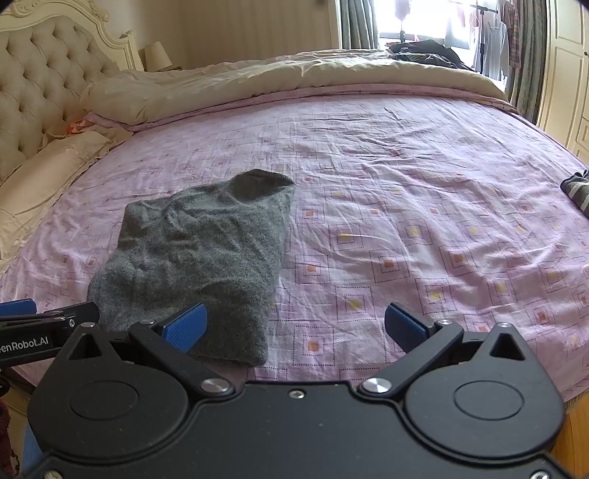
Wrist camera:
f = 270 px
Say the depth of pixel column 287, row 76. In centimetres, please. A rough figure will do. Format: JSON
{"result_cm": 82}
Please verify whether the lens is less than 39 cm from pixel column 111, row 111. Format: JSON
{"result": false}
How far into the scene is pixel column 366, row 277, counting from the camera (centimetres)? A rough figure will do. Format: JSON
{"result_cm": 28}
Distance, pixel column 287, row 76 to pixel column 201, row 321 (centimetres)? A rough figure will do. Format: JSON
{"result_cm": 92}
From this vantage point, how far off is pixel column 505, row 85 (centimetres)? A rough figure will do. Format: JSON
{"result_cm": 176}
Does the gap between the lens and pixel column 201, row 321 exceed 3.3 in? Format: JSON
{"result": true}
